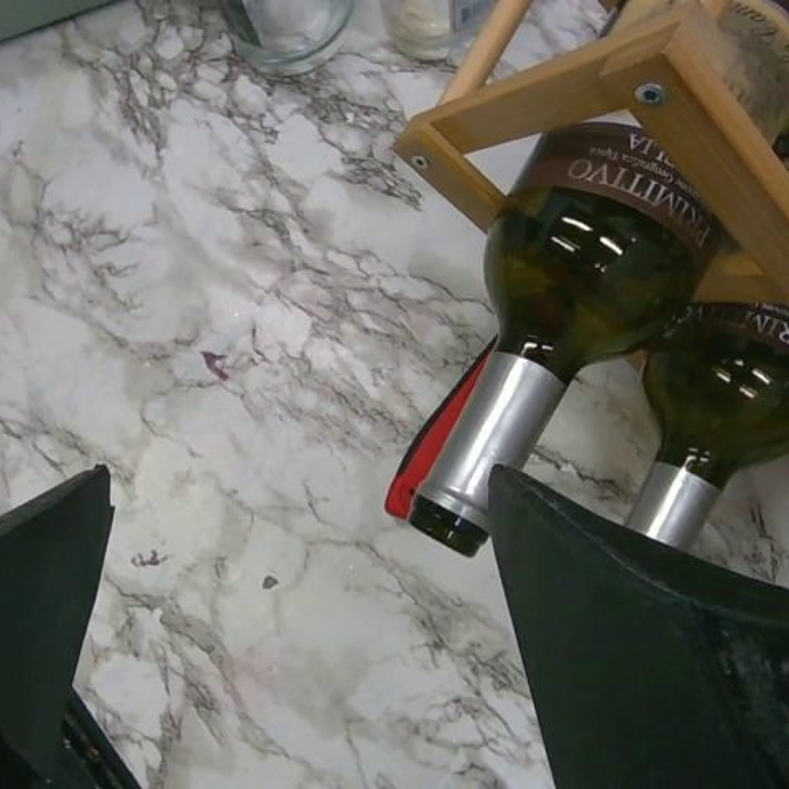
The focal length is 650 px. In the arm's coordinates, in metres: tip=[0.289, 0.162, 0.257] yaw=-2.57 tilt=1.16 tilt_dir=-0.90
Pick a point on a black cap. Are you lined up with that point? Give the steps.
Black cap: at (428, 516)
Where the gripper would land if lowered straight down: (411, 544)
Gap right in the image ≈ 0.023 m
Gap up in the image ≈ -0.001 m
Image right, in the arm's axes = (cos(yaw), sin(yaw)) = (cos(-2.57), sin(-2.57)) = (-0.841, -0.541)
Image up, in the arm's axes = (-sin(yaw), cos(yaw)) = (0.541, -0.841)
Move = gap right × image right + gap up × image up = 0.023 × (-0.841, -0.541) + (-0.001) × (0.541, -0.841) = (-0.020, -0.012) m
Goal = tip + move = (0.289, 0.162) + (-0.020, -0.012) = (0.269, 0.150) m
Distance to move = √((-0.020)² + (-0.012)²) = 0.023 m
Lined up (within 0.02 m)? 0.023 ≥ 0.02, so no
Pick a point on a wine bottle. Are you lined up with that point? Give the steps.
Wine bottle: at (600, 247)
Where the gripper would land if lowered straight down: (411, 544)
Gap right in the image ≈ 0.085 m
Gap up in the image ≈ 0.080 m
Image right, in the arm's axes = (cos(yaw), sin(yaw)) = (cos(-2.57), sin(-2.57)) = (-0.841, -0.541)
Image up, in the arm's axes = (-sin(yaw), cos(yaw)) = (0.541, -0.841)
Move = gap right × image right + gap up × image up = 0.085 × (-0.841, -0.541) + 0.080 × (0.541, -0.841) = (-0.028, -0.113) m
Goal = tip + move = (0.289, 0.162) + (-0.028, -0.113) = (0.261, 0.049) m
Distance to move = √((-0.028)² + (-0.113)²) = 0.116 m
Lined up (within 0.02 m)? 0.116 ≥ 0.02, so no
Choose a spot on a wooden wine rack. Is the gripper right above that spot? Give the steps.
Wooden wine rack: at (651, 69)
Where the gripper would land if lowered straight down: (411, 544)
Gap right in the image ≈ 0.090 m
Gap up in the image ≈ 0.098 m
Image right, in the arm's axes = (cos(yaw), sin(yaw)) = (cos(-2.57), sin(-2.57)) = (-0.841, -0.541)
Image up, in the arm's axes = (-sin(yaw), cos(yaw)) = (0.541, -0.841)
Move = gap right × image right + gap up × image up = 0.090 × (-0.841, -0.541) + 0.098 × (0.541, -0.841) = (-0.023, -0.131) m
Goal = tip + move = (0.289, 0.162) + (-0.023, -0.131) = (0.266, 0.031) m
Distance to move = √((-0.023)² + (-0.131)²) = 0.133 m
Lined up (within 0.02 m)? 0.133 ≥ 0.02, so no
